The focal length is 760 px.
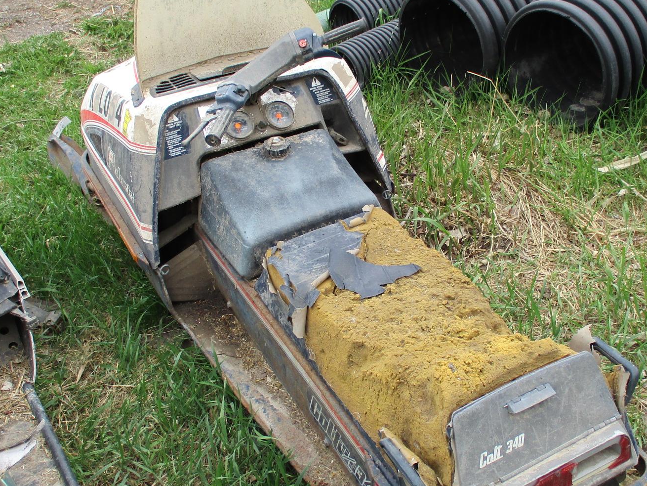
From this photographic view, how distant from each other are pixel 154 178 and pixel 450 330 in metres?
1.31

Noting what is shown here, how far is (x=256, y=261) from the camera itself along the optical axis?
2.73 metres

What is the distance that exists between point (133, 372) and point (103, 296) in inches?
19.8

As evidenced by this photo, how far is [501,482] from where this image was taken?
6.17 ft

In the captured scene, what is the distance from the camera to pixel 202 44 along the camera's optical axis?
3178mm

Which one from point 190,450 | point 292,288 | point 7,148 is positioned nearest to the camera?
point 292,288

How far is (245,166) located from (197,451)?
3.56 ft

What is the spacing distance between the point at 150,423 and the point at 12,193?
2.09 m

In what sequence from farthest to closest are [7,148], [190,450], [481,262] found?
[7,148] > [481,262] > [190,450]

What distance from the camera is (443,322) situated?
222 cm

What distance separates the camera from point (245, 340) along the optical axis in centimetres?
315

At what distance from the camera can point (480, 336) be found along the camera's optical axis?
2.16 meters

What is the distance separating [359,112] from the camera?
3156 millimetres

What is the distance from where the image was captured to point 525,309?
3234 mm

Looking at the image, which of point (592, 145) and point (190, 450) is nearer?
point (190, 450)

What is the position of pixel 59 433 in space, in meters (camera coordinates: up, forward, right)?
(-0.76, 3.08, -1.05)

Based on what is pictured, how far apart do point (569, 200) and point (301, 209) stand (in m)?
1.67

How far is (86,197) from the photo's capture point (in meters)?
4.09

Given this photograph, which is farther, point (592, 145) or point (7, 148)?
point (7, 148)

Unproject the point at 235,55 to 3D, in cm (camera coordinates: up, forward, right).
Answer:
(80, 325, -37)

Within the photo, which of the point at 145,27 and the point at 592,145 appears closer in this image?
the point at 145,27

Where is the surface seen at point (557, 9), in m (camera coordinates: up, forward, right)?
(1.25, 3.98, 1.26)

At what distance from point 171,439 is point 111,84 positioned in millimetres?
1524
